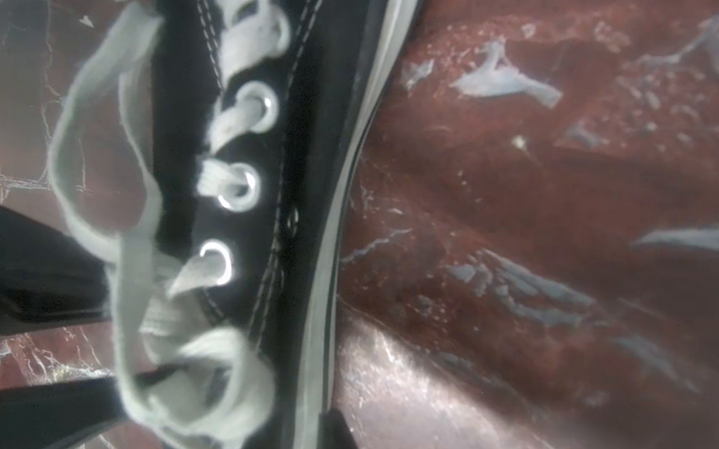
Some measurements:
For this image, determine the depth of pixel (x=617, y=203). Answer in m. 0.11
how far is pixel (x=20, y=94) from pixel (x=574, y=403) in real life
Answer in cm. 28
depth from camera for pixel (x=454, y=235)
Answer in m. 0.12
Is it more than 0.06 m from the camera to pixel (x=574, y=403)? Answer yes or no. Yes
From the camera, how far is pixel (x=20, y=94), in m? 0.18
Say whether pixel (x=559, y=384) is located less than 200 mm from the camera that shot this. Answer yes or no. Yes
